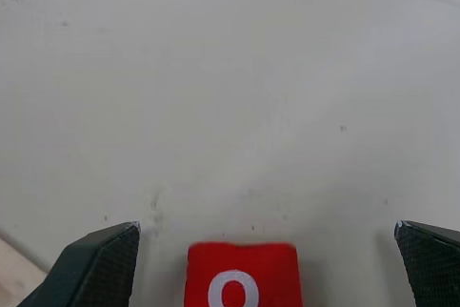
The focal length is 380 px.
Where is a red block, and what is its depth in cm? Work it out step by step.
Location: (242, 293)
Endpoints: (185, 301), (301, 301)
Size in the image = 301 - 185 = 116 px
Actual size ≈ 2.9 cm
Depth = focal length · actual size / size in the image = 380 · 2.9 / 116 = 9.5 cm
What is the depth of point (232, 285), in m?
0.097
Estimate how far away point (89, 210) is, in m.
0.119
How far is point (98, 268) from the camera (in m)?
0.073
